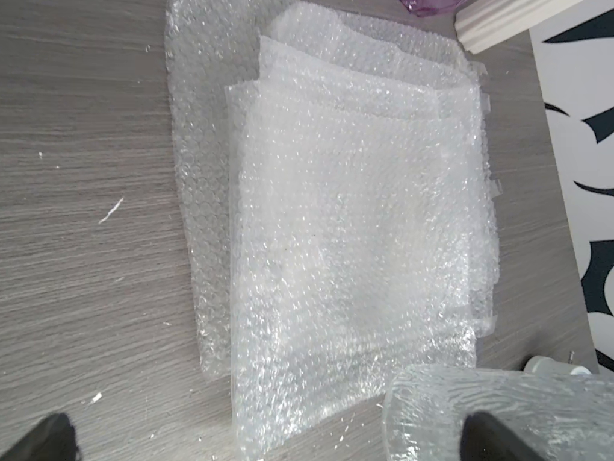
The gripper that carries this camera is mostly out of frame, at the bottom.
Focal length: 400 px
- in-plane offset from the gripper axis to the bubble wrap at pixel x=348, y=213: Right 8.4 cm and down 9.0 cm.
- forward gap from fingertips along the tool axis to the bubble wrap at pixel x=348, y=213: 28.3 cm.
